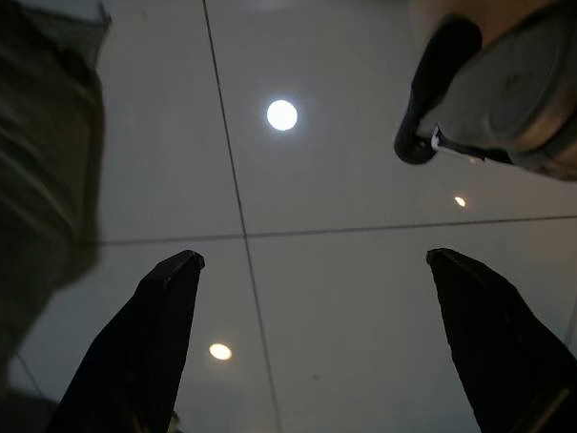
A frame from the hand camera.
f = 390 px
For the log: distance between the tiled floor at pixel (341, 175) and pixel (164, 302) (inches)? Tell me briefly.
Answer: Somewhere around 22.7 inches.
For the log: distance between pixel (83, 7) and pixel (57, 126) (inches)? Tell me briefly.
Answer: Somewhere around 7.3 inches.
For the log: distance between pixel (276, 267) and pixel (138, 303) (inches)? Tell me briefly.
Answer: Somewhere around 25.8 inches.
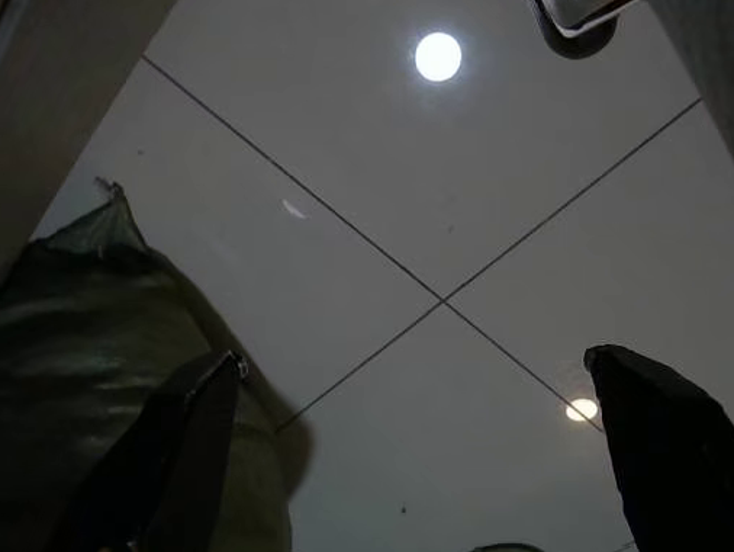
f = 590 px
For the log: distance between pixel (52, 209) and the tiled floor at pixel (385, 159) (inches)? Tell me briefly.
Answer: Somewhere around 15.1 inches.
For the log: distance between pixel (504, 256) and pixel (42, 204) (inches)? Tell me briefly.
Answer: Somewhere around 19.0 inches.
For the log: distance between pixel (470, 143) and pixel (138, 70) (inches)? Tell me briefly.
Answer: Somewhere around 13.3 inches.
